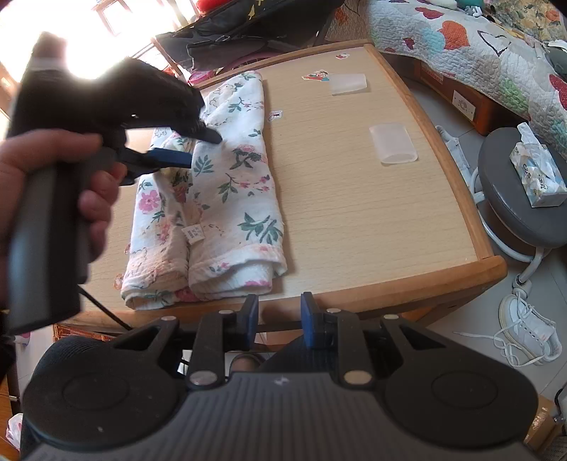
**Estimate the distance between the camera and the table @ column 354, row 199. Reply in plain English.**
Its depth is about 20.4 cm.

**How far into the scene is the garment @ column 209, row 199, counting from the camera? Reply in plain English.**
About 22.1 cm from the camera.

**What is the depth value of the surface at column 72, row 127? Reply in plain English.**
Around 10.5 cm.

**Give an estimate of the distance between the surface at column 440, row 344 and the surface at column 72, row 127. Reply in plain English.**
Roughly 19.5 cm.

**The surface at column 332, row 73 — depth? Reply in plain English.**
Approximately 29.5 cm.

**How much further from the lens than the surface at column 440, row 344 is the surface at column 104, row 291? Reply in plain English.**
The surface at column 104, row 291 sits 17.9 cm further back.

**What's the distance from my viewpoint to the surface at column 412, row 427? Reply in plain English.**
I'd say 3.7 cm.

